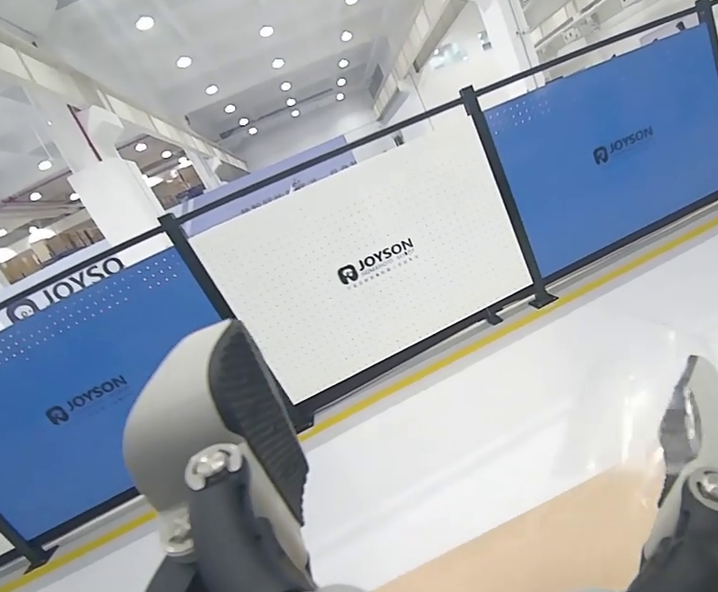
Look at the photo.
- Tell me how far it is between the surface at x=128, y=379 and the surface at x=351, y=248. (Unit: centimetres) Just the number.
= 119.8
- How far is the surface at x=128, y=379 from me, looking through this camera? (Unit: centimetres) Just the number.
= 226.6
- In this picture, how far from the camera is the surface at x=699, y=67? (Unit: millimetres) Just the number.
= 2067
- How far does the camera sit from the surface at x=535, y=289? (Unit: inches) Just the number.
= 92.7
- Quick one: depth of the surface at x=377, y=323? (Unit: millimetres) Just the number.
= 2322
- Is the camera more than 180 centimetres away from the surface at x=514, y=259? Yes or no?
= yes
